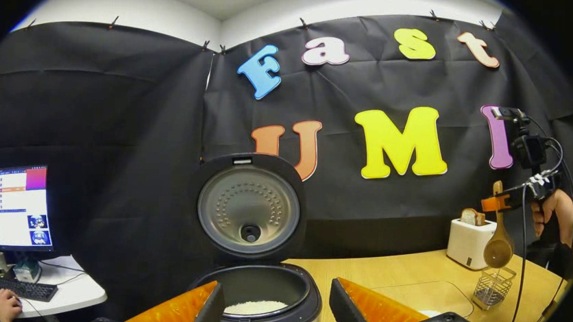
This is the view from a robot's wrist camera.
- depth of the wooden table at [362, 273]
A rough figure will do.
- Approx. 59 cm.
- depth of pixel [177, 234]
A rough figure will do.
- Approx. 89 cm.
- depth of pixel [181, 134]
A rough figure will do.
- Approx. 103 cm.
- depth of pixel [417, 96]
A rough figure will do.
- Approx. 74 cm.
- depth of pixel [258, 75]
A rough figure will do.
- Approx. 114 cm.
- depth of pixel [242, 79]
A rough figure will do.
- Approx. 118 cm.
